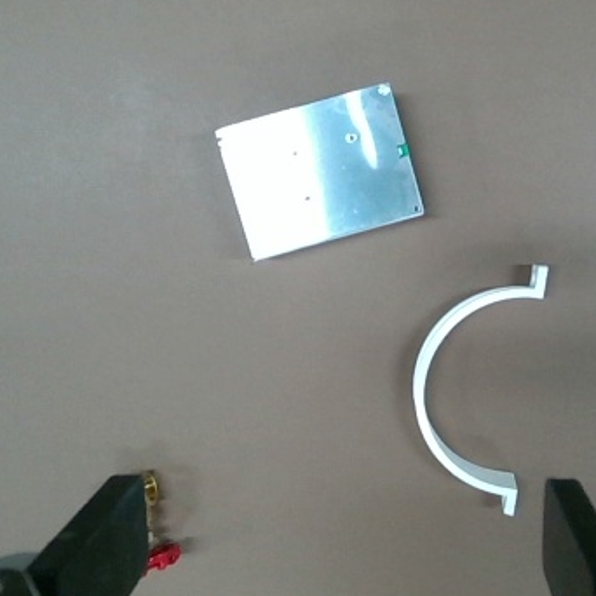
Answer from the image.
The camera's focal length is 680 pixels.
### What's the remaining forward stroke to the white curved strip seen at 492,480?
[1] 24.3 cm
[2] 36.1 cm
[2]

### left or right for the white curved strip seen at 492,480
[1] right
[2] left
[1]

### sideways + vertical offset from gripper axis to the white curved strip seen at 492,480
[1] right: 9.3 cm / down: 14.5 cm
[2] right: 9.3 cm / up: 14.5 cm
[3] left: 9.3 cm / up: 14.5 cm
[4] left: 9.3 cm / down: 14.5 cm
[1]

